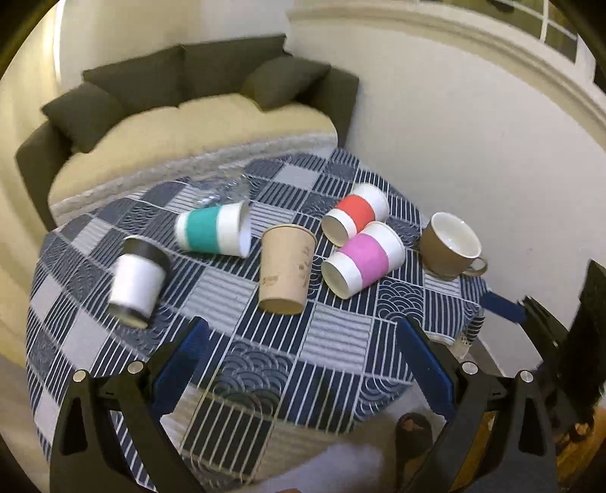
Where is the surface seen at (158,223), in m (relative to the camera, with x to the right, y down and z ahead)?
(-0.245, -0.052, 0.337)

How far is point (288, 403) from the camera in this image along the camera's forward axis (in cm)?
20.5

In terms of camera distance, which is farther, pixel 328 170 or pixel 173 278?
pixel 328 170

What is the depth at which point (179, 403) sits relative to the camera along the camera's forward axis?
7.18 inches

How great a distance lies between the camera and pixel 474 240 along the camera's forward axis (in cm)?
31.4

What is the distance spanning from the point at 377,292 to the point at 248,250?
18.8cm

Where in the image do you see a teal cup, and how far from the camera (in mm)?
(212, 232), 269 mm

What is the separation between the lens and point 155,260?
0.759 ft

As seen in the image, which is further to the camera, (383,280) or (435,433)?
(435,433)

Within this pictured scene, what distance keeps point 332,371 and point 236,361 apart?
105 mm

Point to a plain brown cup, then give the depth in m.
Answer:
[286,275], 0.243 m

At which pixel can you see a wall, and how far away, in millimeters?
[474,152], 507 millimeters

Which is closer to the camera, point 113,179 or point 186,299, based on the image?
point 186,299

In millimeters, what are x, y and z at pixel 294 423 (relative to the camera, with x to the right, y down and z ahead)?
(-9, 171, 191)

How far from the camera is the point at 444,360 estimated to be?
2.86 inches

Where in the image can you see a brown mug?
(451, 245)

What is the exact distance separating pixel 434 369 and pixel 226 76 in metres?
1.306

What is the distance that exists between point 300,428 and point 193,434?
0.111m

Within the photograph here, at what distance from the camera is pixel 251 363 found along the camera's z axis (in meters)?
0.228

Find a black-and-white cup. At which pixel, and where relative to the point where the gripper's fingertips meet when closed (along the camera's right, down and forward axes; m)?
[138, 283], offset (-0.182, -0.003, 0.079)

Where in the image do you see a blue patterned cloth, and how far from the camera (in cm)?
(333, 341), 25.6 cm

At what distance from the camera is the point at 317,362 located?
0.238 meters

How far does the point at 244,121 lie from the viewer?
2.340 ft
